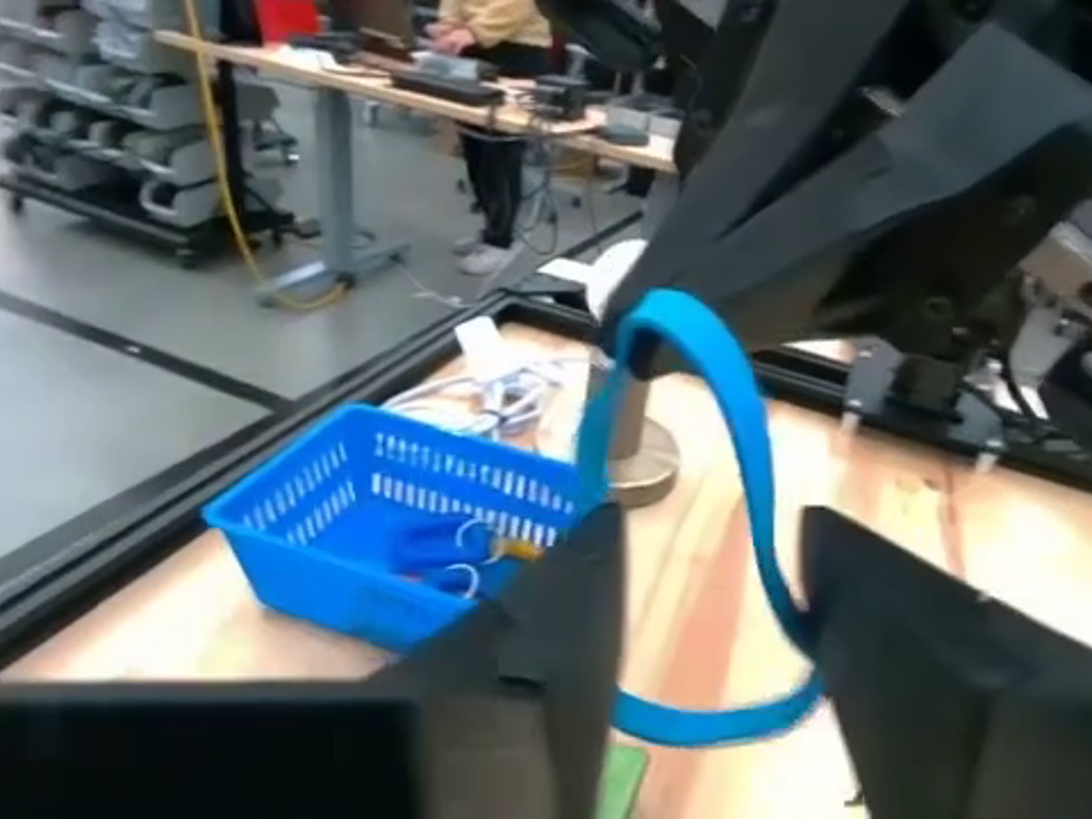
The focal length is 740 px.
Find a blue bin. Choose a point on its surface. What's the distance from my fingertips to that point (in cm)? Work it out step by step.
Where the fingertips would meet: at (718, 545), depth ≈ 11.0 cm
Blue bin: at (312, 515), depth ≈ 37.8 cm
Forward = object depth − fingertip depth = 37.8 − 11.0 = 26.8 cm
Right of the fingertips ≈ -18.4 cm
Down from the fingertips ≈ 3.2 cm
Distance = √(forward² + right² + down²) = √(26.8² + (-18.4)² + 3.2²) = 32.7 cm
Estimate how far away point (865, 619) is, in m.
0.081
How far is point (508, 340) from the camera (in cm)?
63.0
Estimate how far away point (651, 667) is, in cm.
35.3
